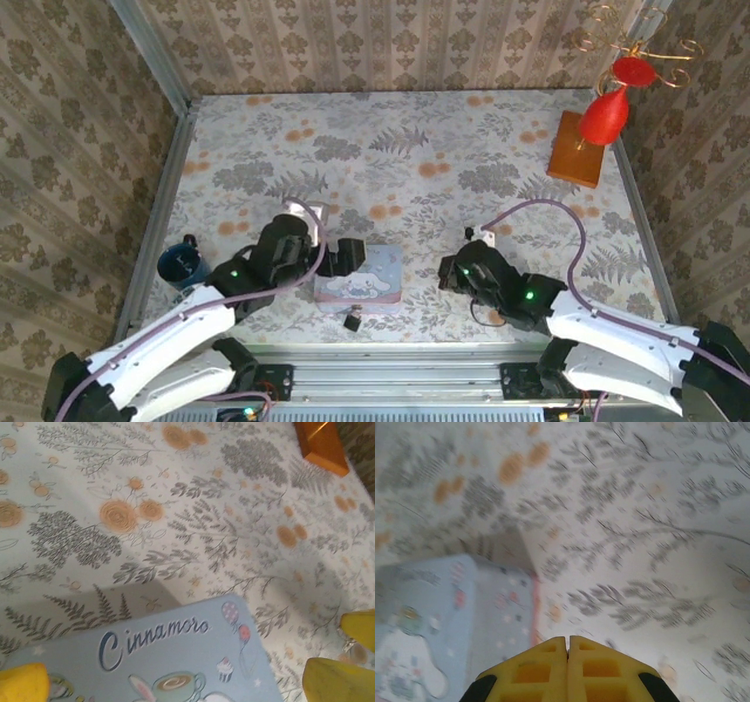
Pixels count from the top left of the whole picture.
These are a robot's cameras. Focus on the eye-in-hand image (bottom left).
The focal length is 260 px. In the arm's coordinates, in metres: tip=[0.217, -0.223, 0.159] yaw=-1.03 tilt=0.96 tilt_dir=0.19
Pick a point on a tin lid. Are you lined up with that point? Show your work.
Tin lid: at (174, 659)
Going straight down, the gripper lands at: (123, 682)
Gap right in the image ≈ 0.033 m
Gap up in the image ≈ 0.015 m
Image right, in the arm's axes = (cos(yaw), sin(yaw)) = (cos(-1.03), sin(-1.03)) = (0.515, -0.857)
Image up, in the arm's axes = (-sin(yaw), cos(yaw)) = (0.857, 0.515)
Move = gap right · image right + gap up · image up = 0.033 · (0.515, -0.857) + 0.015 · (0.857, 0.515) = (0.030, -0.021) m
New position = tip + move = (0.217, -0.223) + (0.030, -0.021) = (0.247, -0.244) m
Distance to move = √(0.030² + (-0.021)²) = 0.037 m
Lined up (within 0.02 m)? 0.037 ≥ 0.02, so no
